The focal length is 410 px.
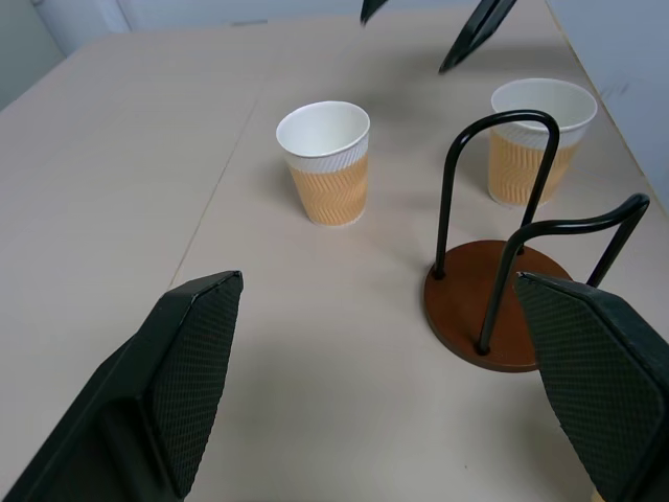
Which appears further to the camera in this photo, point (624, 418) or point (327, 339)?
point (327, 339)

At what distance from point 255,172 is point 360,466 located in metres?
0.291

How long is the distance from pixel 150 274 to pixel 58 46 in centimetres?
89.3

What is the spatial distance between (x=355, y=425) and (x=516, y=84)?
0.926 feet

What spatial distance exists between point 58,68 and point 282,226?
58.9 centimetres

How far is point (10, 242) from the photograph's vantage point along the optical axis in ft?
1.304

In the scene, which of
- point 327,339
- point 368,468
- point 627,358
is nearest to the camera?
point 627,358

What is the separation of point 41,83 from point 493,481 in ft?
2.609

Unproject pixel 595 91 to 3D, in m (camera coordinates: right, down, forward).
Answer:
(0.280, -0.175, 0.439)

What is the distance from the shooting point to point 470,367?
26.1cm

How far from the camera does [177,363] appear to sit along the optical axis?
67mm

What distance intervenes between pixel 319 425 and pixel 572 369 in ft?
0.640

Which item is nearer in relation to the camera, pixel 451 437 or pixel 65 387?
pixel 451 437

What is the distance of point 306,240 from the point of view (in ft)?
1.142

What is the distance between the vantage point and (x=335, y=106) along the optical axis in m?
0.336

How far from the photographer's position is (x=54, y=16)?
87.7 cm

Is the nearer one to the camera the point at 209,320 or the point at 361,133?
the point at 209,320

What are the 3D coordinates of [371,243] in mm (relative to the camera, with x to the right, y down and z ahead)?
(29, -8, 338)

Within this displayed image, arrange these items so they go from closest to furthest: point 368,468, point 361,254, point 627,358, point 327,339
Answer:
point 627,358 → point 368,468 → point 327,339 → point 361,254

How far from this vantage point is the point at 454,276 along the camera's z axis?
300 mm

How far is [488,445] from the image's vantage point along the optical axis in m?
0.230

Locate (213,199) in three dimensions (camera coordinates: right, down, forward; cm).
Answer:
(-11.8, -5.2, 39.7)

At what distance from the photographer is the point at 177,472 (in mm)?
68
